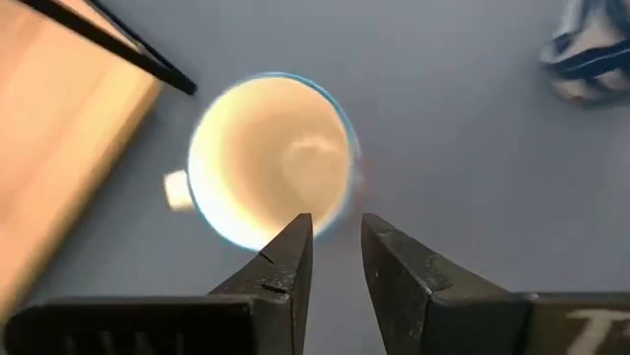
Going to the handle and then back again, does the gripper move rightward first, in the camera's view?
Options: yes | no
no
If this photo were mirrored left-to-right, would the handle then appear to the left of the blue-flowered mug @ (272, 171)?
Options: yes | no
no
